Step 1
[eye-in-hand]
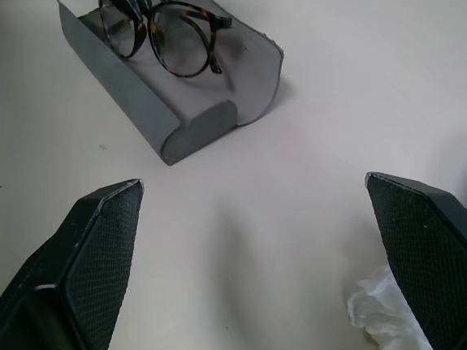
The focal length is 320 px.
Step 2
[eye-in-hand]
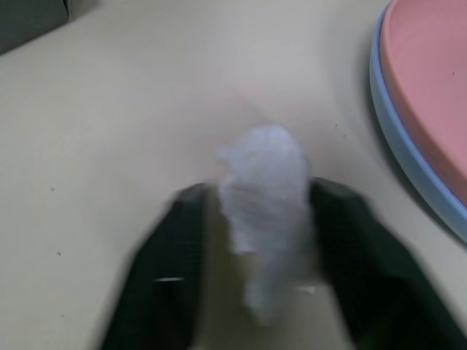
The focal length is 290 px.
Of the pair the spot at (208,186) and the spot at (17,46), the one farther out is the spot at (17,46).
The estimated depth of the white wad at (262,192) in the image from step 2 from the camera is 90 mm.
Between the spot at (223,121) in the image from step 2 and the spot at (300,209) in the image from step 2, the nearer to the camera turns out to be the spot at (300,209) in the image from step 2.
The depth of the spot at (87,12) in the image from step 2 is 154 mm.
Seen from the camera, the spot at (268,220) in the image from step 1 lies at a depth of 183 mm.
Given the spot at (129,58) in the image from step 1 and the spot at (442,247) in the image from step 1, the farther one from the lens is the spot at (129,58) in the image from step 1.
